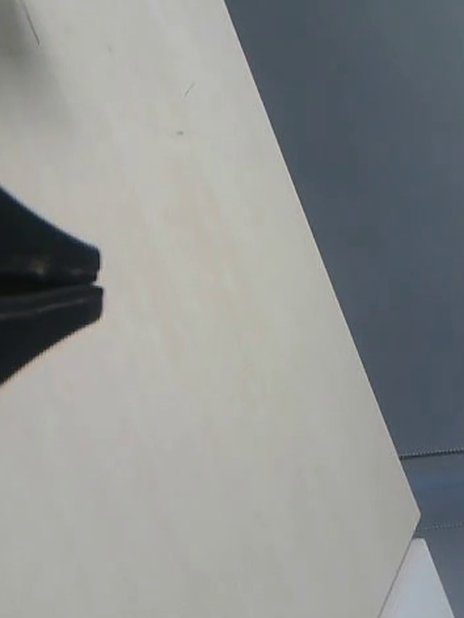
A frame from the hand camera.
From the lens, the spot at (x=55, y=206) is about 38.3 cm away.
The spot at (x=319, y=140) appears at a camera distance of 90.6 cm.
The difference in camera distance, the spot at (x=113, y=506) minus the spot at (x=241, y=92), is -27.3 cm.
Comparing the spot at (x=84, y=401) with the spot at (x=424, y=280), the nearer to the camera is the spot at (x=84, y=401).
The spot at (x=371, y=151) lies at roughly 87.2 cm from the camera.
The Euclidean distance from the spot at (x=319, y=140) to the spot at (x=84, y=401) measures 65.1 cm.
